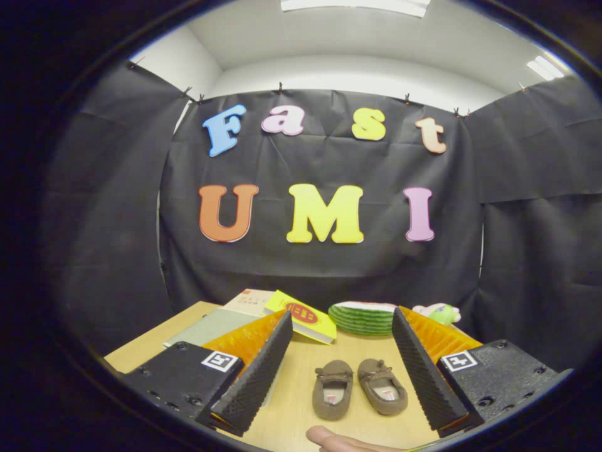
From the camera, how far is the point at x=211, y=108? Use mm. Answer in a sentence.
From the viewpoint of this photo, the point at x=211, y=108 is 989 mm away.

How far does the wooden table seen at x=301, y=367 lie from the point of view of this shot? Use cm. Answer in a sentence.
The depth of the wooden table seen at x=301, y=367 is 44.7 cm.

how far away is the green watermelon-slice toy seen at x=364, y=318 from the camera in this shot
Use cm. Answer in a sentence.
From the viewpoint of this photo, the green watermelon-slice toy seen at x=364, y=318 is 58.9 cm away.

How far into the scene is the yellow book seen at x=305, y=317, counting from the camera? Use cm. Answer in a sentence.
The range from the camera to the yellow book seen at x=305, y=317 is 65.7 cm.

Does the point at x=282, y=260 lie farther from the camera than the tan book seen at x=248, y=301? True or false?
true

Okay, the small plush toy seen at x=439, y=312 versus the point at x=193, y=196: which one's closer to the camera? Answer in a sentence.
Of the small plush toy seen at x=439, y=312 and the point at x=193, y=196, the camera is closer to the small plush toy seen at x=439, y=312.

